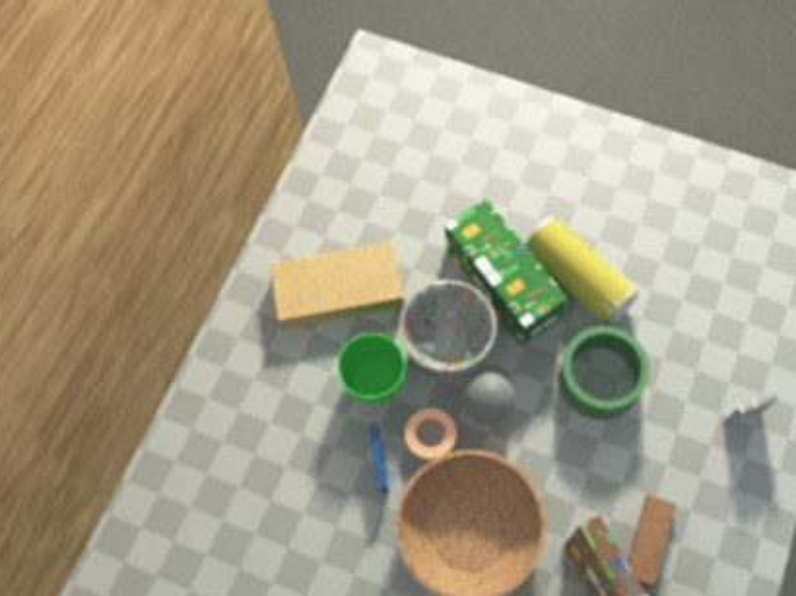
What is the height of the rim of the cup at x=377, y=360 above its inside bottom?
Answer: around 51 millimetres
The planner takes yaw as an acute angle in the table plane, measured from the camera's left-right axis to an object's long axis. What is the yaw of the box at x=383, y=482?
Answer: around 81°
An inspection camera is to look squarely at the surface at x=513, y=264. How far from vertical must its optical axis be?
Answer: around 0°
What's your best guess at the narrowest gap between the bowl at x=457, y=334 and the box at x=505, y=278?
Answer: around 13 millimetres
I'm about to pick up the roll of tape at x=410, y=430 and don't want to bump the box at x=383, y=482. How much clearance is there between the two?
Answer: around 27 millimetres
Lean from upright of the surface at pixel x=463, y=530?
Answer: around 90°
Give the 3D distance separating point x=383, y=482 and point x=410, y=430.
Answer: around 66 millimetres
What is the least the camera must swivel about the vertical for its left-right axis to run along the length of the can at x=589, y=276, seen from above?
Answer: around 47°
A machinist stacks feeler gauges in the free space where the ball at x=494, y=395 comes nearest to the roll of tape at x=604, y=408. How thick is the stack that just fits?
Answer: around 54 millimetres
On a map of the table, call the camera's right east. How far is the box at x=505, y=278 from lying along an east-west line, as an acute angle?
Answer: around 56°
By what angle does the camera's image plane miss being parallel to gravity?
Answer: around 67°
